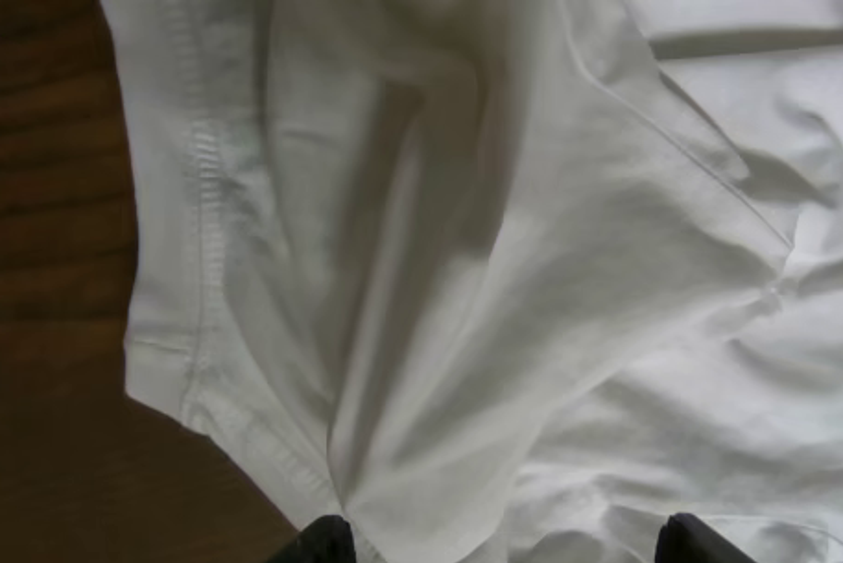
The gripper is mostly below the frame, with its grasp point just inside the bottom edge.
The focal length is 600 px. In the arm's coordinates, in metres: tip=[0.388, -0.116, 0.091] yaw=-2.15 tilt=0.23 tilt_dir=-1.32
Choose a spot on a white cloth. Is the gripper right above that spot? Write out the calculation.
White cloth: pixel (607, 264)
Where the gripper would land: (465, 381)
Offset right in the image ~ 0.040 m
Offset up in the image ~ 0.030 m
Image right, in the arm's axes = (cos(yaw), sin(yaw)) = (cos(-2.15), sin(-2.15)) = (-0.547, -0.837)
Image up, in the arm's axes = (-sin(yaw), cos(yaw)) = (0.837, -0.547)
Move = offset right * image right + offset up * image up = 0.040 * (-0.547, -0.837) + 0.030 * (0.837, -0.547) = (0.003, -0.050) m
New position = tip + move = (0.388, -0.116) + (0.003, -0.050) = (0.391, -0.166) m
Distance to move = sqrt(0.003**2 + (-0.050)**2) = 0.050 m
Lined up (within 0.02 m)? 0.050 >= 0.02, so no
